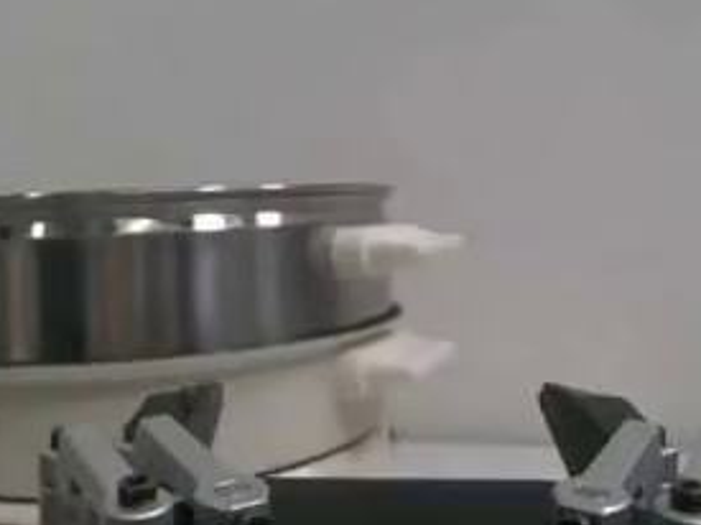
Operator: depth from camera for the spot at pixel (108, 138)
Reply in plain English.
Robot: From the look of it, the spot at pixel (108, 138) is 838 mm from the camera.
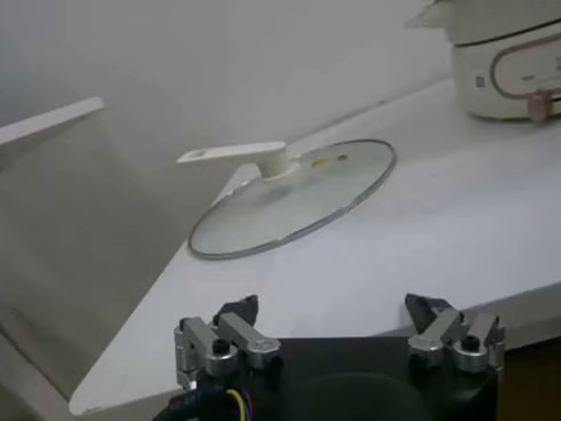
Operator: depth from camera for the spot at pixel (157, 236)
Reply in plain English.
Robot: From the look of it, the spot at pixel (157, 236) is 960 mm from the camera.
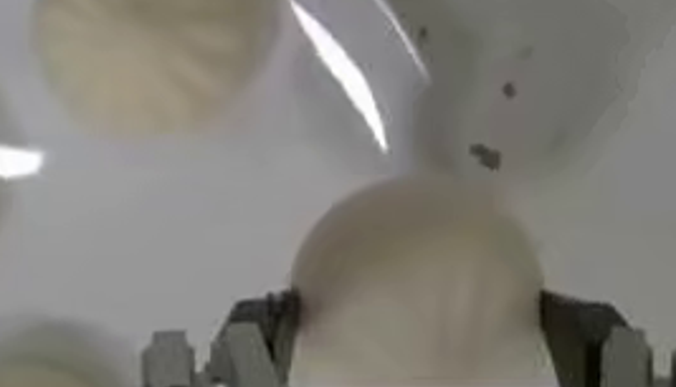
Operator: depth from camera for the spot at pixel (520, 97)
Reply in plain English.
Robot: From the look of it, the spot at pixel (520, 97) is 363 mm from the camera.
